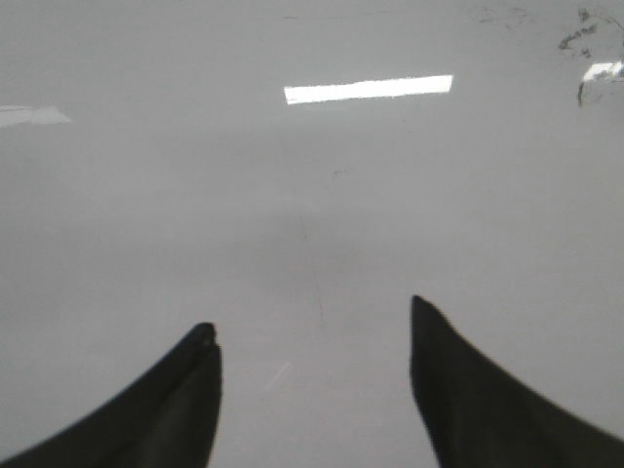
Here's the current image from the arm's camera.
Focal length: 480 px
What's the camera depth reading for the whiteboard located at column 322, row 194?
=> 32 centimetres
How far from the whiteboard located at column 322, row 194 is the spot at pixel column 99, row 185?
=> 15 centimetres
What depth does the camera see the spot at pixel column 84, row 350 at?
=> 36 centimetres
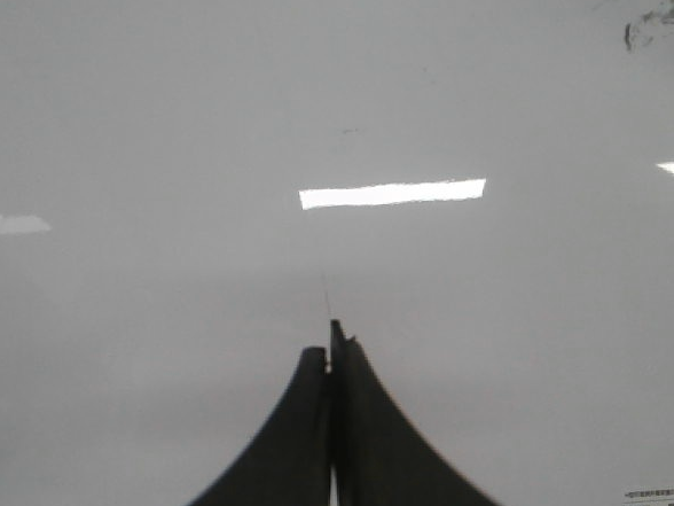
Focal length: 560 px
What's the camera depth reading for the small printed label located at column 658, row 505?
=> 31 centimetres
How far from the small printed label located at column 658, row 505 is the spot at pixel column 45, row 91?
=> 41 centimetres
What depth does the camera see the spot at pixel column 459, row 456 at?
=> 31 centimetres
